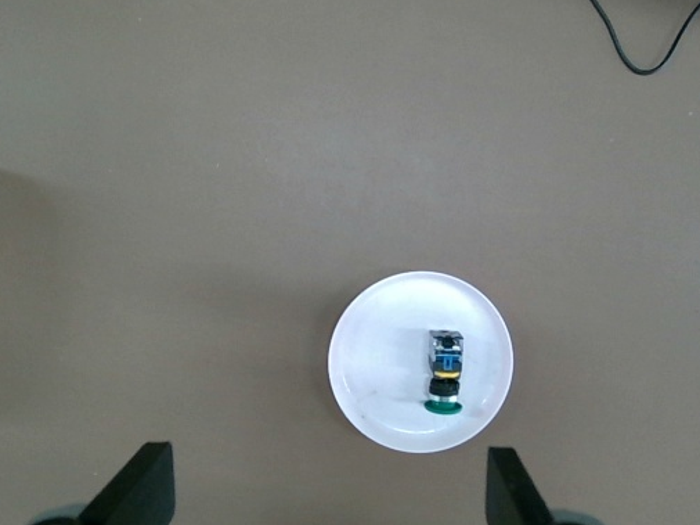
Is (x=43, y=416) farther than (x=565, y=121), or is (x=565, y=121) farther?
(x=43, y=416)

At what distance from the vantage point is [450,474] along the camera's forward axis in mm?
562

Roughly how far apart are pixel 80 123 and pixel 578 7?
1.685ft

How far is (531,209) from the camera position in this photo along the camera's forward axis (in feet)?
1.768

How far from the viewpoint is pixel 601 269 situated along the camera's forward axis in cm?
54.1

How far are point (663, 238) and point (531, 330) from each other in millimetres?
165

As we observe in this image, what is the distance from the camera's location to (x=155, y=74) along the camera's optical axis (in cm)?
54.1

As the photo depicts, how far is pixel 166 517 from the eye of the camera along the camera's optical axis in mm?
145

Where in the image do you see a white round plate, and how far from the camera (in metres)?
[374, 385], 0.552 metres

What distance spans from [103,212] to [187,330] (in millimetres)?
147

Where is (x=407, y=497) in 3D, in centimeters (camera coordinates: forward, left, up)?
(56.5, -6.2, -25.0)

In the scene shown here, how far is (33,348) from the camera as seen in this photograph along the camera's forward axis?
566mm

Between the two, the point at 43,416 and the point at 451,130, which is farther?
the point at 43,416

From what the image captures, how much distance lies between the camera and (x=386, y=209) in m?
0.544

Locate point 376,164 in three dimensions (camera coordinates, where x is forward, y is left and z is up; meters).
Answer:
(0.541, -0.028, 0.099)

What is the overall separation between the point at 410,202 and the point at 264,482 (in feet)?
1.087

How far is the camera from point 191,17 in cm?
53.6
